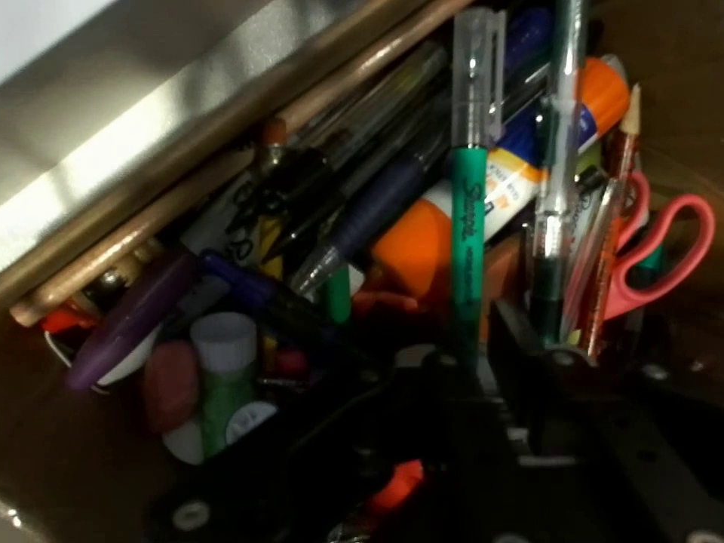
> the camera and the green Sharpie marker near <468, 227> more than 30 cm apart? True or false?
false
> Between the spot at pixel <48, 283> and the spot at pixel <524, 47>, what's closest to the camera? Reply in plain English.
Pretty sure it's the spot at pixel <48, 283>.
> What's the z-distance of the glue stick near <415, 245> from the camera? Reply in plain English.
Somewhere near 18.2 cm.
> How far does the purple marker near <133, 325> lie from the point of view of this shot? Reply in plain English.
The purple marker near <133, 325> sits about 16.3 cm away.
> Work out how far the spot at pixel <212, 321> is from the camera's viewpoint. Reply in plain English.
Estimated at 17.1 cm.
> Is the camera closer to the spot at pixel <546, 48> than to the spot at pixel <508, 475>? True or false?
false
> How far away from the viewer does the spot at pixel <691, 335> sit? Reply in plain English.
Somewhere near 23.7 cm.
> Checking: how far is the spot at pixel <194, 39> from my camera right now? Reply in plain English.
About 18.6 cm from the camera.
